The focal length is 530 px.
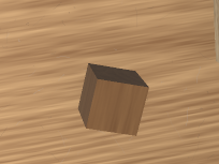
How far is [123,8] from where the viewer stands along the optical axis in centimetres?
38.8

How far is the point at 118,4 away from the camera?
0.386 metres

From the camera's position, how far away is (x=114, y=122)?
376mm

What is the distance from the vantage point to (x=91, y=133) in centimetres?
41.6

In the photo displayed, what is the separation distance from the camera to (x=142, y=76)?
409 mm

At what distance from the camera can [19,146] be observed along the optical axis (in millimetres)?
407
